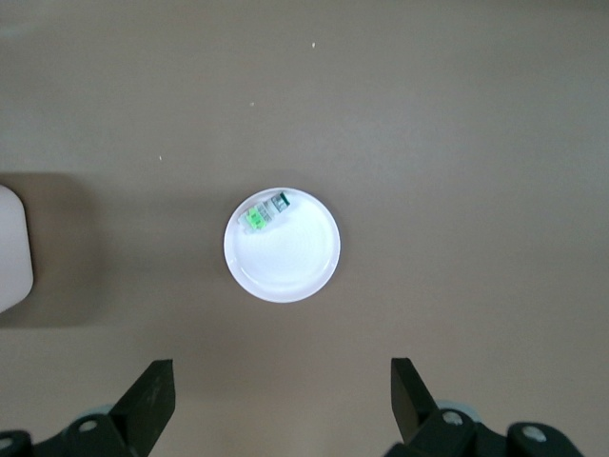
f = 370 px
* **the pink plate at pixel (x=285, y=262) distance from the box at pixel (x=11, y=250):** 409 mm.
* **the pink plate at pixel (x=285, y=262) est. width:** 185 mm.
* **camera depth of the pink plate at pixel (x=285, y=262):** 606 mm.
